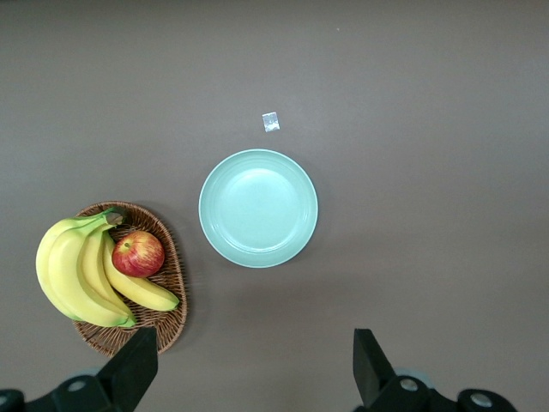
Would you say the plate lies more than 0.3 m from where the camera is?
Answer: Yes
